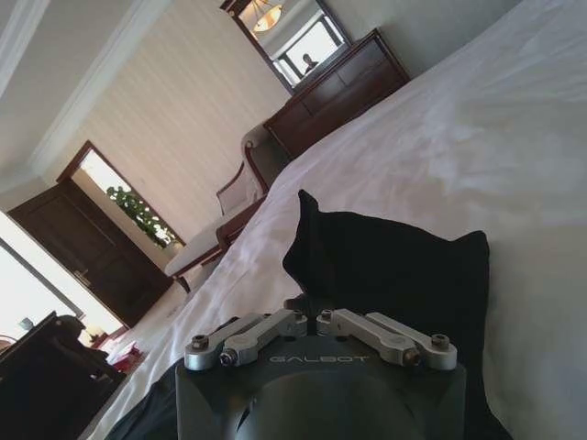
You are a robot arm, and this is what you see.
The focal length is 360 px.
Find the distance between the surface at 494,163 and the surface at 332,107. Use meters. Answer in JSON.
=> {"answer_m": 2.63}
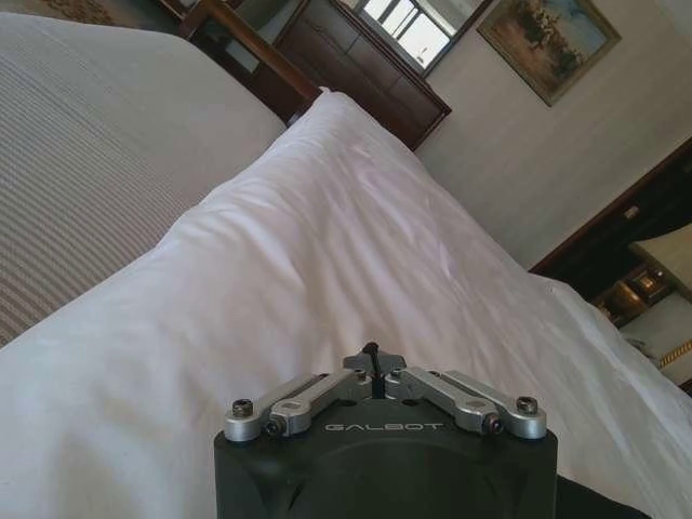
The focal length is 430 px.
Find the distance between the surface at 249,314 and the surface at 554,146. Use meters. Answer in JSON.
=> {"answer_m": 3.60}
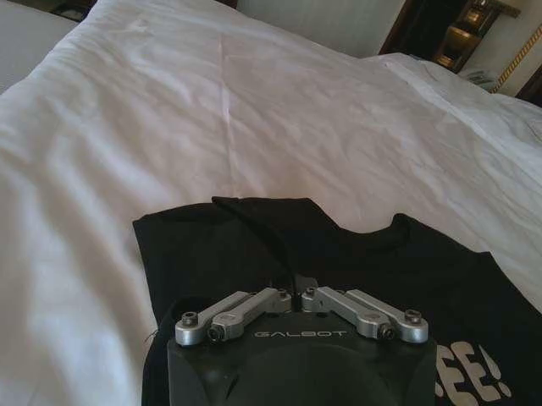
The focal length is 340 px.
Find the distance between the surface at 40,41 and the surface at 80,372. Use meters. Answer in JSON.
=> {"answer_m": 1.06}
